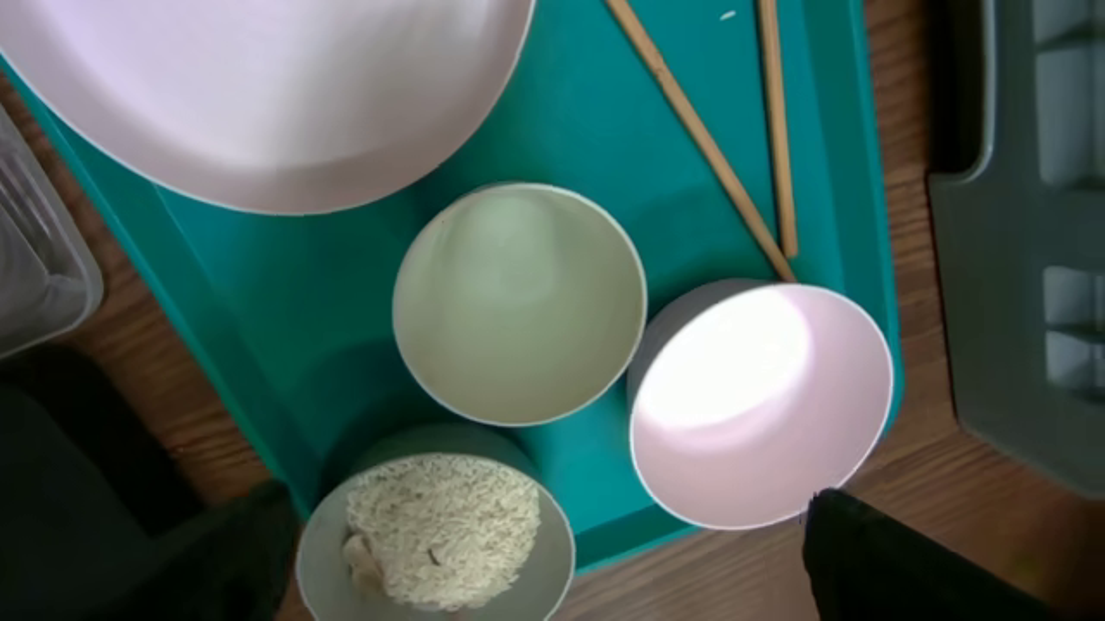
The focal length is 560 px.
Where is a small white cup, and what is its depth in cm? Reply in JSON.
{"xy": [517, 302], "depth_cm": 25.1}
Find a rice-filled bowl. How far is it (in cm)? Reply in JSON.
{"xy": [439, 535], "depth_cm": 27.5}
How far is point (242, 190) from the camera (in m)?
0.215
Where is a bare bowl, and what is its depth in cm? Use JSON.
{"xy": [758, 406], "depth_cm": 29.1}
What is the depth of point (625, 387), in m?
0.279
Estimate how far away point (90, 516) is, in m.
0.239
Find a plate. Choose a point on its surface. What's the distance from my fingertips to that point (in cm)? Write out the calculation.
Where the fingertips would meet: pixel (548, 510), depth ≈ 9.5 cm
Plate: pixel (277, 87), depth ≈ 21.0 cm
Forward = object depth − fingertip depth = 21.0 − 9.5 = 11.5 cm
Right of the fingertips ≈ -10.3 cm
Down from the fingertips ≈ -11.8 cm
Straight-line distance = √(forward² + right² + down²) = √(11.5² + (-10.3)² + (-11.8)²) = 19.4 cm
